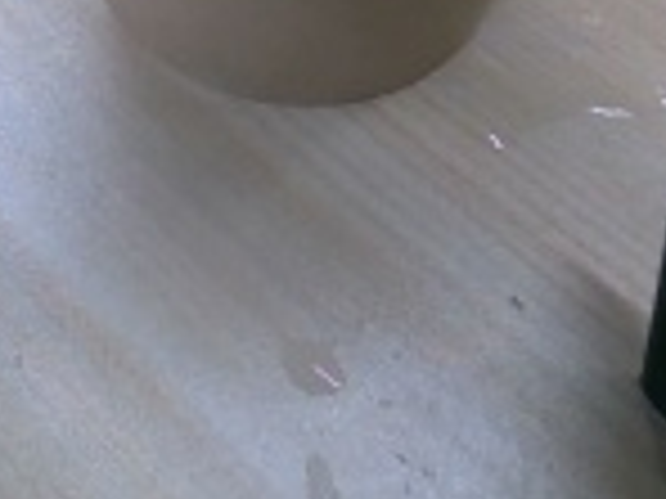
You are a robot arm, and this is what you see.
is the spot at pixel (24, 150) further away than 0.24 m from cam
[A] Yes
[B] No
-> [B]
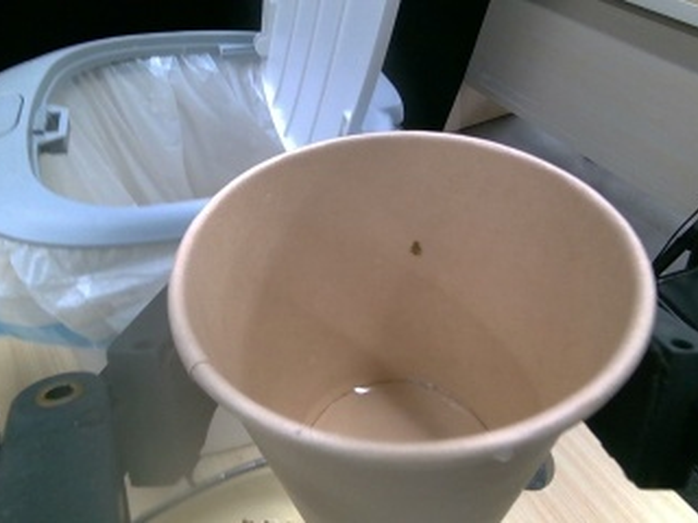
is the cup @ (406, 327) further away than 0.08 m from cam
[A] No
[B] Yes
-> [B]
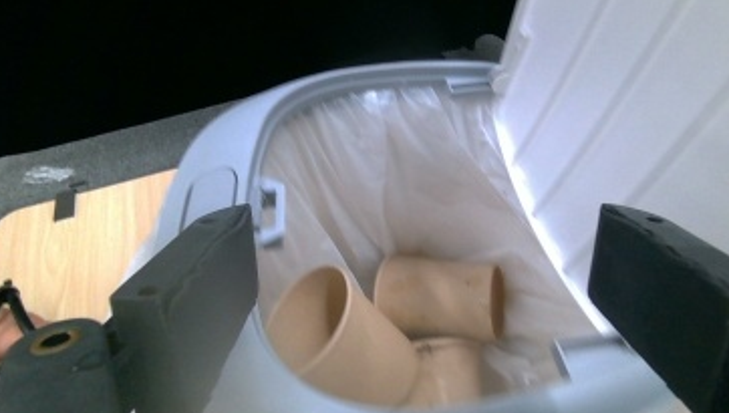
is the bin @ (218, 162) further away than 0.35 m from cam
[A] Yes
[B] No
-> [B]
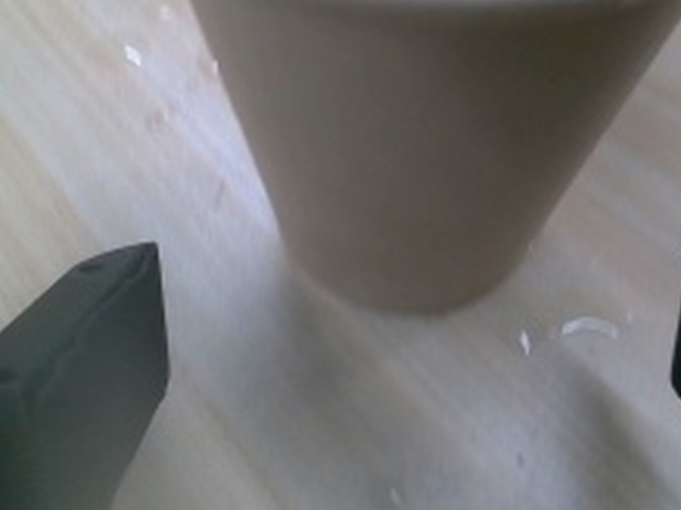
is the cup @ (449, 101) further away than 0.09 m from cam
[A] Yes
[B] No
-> [B]
